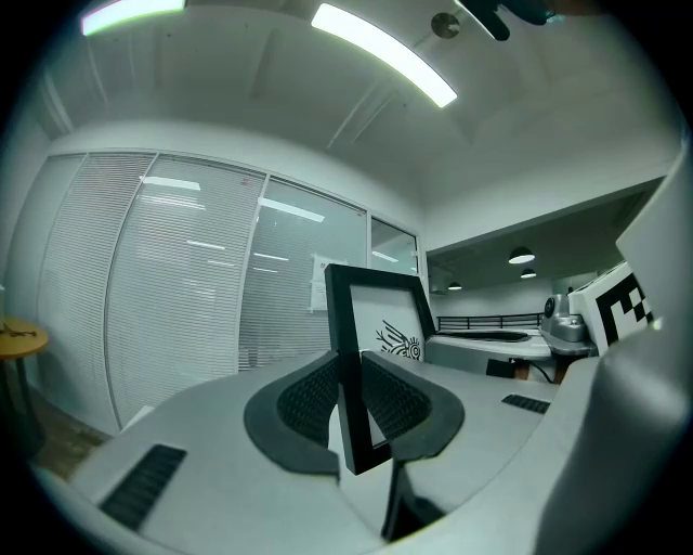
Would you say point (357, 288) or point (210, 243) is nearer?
point (357, 288)

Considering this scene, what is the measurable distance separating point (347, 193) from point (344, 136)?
108.0 cm

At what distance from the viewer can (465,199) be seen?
2002 mm

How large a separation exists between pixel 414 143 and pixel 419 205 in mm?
1051

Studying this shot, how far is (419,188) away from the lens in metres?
2.71

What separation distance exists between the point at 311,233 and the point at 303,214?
0.20 m

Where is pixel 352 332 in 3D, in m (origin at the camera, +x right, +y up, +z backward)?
(0.003, -0.044, -0.122)

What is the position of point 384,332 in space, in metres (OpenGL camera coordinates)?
(0.032, -0.050, -0.137)

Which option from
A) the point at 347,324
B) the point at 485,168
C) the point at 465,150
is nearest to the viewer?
the point at 347,324

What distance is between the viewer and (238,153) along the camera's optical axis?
3.891 feet

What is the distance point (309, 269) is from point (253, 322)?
24.40 inches

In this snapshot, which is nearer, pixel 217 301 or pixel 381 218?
pixel 217 301

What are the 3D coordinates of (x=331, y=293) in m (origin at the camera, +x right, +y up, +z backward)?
(-0.013, -0.015, -0.130)

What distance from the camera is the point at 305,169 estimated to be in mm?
1545

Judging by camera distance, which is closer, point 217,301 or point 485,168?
point 217,301

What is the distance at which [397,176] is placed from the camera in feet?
7.91

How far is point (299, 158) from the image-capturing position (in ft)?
5.00

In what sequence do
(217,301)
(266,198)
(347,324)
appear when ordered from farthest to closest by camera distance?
(266,198) > (217,301) > (347,324)

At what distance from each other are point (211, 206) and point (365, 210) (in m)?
1.56

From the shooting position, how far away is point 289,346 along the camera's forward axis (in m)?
1.20

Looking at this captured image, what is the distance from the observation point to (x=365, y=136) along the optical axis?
80.20 inches

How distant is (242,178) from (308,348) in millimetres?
1600

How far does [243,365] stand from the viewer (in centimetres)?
98.8
